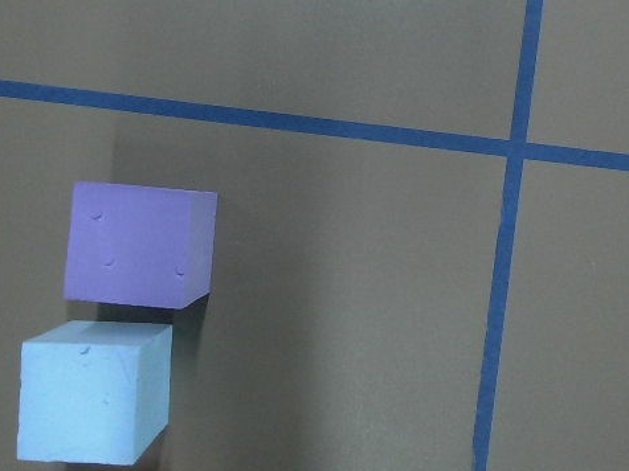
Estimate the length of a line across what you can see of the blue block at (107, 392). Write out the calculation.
Physical size ~ 8.0 cm
Opposite edges: (22, 389), (169, 395)
Apparent size = sqrt((169 - 22)**2 + (395 - 389)**2) = 147 px
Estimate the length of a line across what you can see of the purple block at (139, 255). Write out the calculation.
Physical size ~ 6.0 cm
Opposite edges: (135, 305), (145, 186)
Apparent size = sqrt((145 - 135)**2 + (305 - 186)**2) = 119 px
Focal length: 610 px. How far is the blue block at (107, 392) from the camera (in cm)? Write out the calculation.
Distance from the camera = focal length * physical size / apparent size = 610 * 8.0 / 147 = 33.2 cm
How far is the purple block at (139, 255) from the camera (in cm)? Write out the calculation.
Distance from the camera = focal length * physical size / apparent size = 610 * 6.0 / 119 = 30.8 cm
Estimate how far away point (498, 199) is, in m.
0.37
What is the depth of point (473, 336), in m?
0.37
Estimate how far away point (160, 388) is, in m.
0.35
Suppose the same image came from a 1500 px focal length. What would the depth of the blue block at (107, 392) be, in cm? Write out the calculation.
Distance from the camera = focal length * physical size / apparent size = 1500 * 8.0 / 147 = 81.6 cm
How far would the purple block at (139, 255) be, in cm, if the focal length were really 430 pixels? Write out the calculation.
Distance from the camera = focal length * physical size / apparent size = 430 * 6.0 / 119 = 21.7 cm
